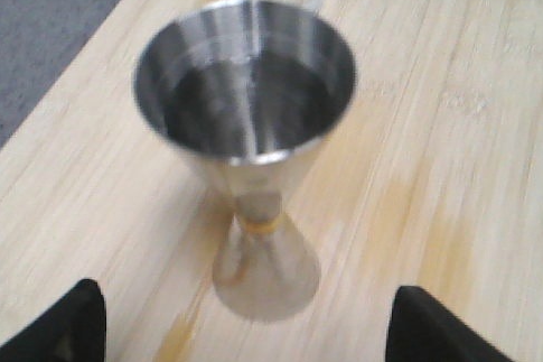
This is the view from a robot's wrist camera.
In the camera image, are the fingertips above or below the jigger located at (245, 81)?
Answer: In the camera image, the fingertips are below the jigger located at (245, 81).
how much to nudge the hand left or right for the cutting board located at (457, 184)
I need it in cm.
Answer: Something like 8.7 cm right.
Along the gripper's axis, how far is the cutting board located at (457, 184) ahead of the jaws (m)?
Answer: I'd say 0.112 m.
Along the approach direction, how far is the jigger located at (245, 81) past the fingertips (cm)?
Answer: Approx. 4.4 cm.
